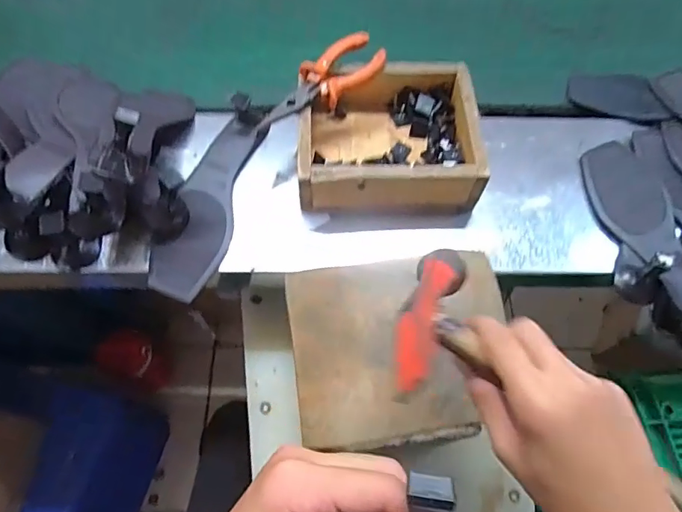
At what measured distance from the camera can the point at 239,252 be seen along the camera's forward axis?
1.561 feet

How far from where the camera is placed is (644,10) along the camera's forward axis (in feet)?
2.253

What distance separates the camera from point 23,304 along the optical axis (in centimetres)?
88.6

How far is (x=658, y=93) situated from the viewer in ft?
1.876

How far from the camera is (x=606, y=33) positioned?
715 mm

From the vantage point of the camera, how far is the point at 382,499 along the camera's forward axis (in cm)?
20.6

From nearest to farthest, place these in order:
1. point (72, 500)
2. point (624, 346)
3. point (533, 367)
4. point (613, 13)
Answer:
point (533, 367)
point (613, 13)
point (72, 500)
point (624, 346)

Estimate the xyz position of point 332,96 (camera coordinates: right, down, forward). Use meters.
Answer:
(-0.009, -0.158, 0.473)

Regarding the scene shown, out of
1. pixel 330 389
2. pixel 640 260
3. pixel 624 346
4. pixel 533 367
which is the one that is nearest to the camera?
pixel 533 367

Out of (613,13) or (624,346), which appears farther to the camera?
(624,346)

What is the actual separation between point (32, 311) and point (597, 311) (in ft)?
4.252

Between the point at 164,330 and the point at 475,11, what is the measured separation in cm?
89.8

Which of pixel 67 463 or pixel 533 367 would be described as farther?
pixel 67 463

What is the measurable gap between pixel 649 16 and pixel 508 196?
41.9cm

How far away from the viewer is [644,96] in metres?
0.576

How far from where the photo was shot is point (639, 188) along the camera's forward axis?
1.665ft

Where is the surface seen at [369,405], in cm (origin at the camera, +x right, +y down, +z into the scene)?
(2.2, 11.9, 38.0)

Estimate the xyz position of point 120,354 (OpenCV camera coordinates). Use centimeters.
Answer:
(-43.6, 19.5, 94.6)

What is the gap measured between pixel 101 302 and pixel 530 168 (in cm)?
77.0

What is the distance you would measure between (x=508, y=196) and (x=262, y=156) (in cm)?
29.4

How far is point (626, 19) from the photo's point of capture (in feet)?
2.295

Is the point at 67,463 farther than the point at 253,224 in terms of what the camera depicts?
Yes

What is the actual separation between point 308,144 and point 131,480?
0.844 metres
